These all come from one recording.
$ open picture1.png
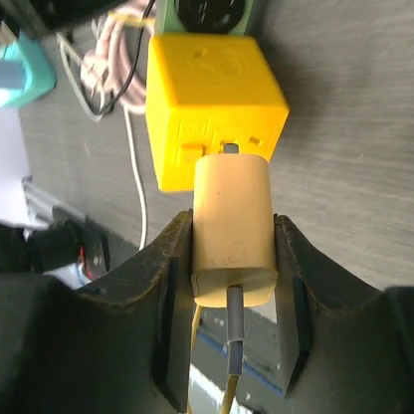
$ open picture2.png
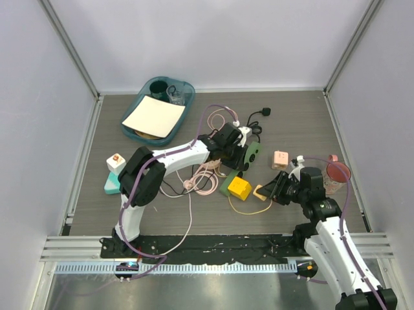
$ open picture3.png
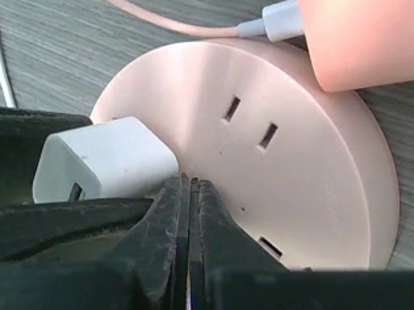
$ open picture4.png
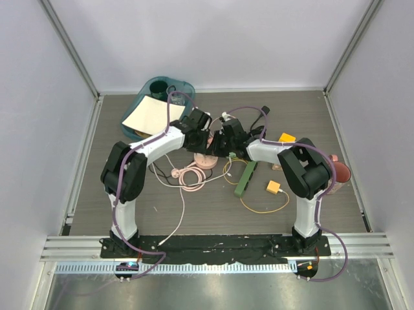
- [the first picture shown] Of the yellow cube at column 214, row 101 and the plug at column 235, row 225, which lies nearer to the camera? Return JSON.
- {"value": "plug"}
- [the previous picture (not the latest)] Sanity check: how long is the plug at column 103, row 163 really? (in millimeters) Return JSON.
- {"value_mm": 37}
